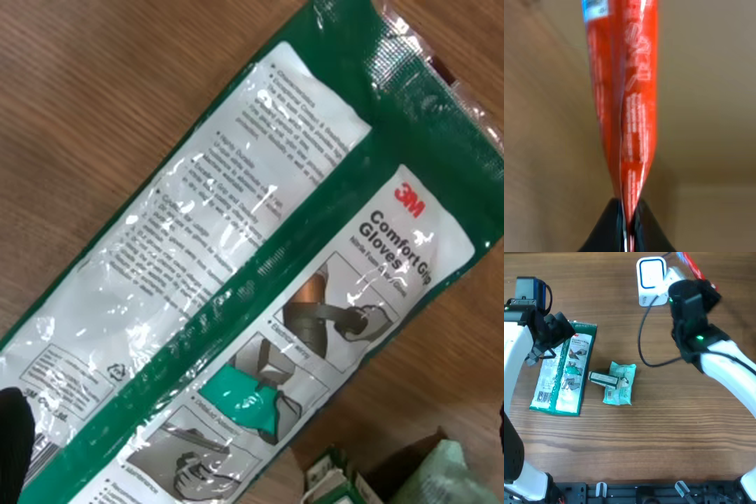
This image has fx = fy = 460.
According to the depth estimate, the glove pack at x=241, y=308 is 19.4 centimetres from the camera.
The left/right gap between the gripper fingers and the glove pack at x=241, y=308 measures 1.2 centimetres to the left.
